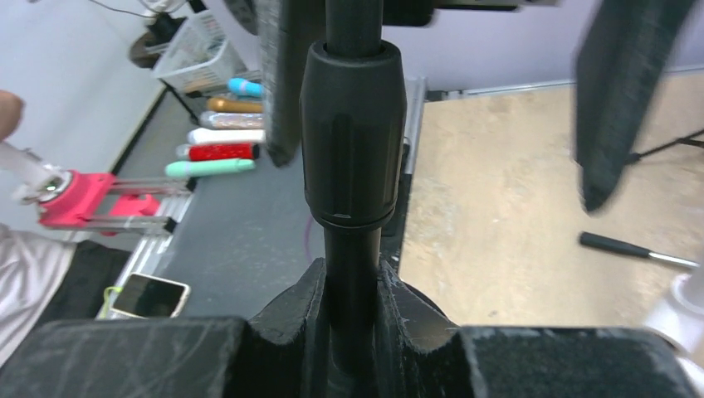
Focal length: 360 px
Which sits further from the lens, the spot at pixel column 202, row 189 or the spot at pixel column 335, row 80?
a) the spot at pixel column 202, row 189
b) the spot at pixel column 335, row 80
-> a)
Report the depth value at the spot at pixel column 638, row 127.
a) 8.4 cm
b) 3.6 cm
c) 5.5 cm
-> a)
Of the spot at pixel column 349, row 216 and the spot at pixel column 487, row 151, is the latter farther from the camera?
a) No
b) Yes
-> b)
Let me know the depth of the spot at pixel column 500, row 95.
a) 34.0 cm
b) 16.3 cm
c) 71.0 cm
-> c)
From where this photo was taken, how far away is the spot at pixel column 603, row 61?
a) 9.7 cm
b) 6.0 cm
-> a)
